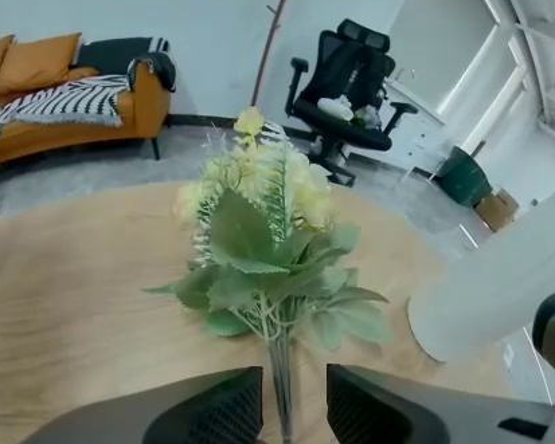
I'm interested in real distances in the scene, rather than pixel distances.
range the point at [476, 321] to the point at [371, 389]	16 centimetres
the point at [159, 303] distance from the point at [175, 213]	10 centimetres
the point at [122, 290] camera distance	14 centimetres
the point at [442, 204] → the point at [253, 105] length	236 centimetres
larger camera distance the point at [371, 389] or the point at [175, 213]	the point at [175, 213]
lens-to-point at [476, 321] distance	12 centimetres
farther one between the point at [442, 204] and the point at [159, 303]	the point at [442, 204]
camera range to the point at [253, 105]	149 centimetres
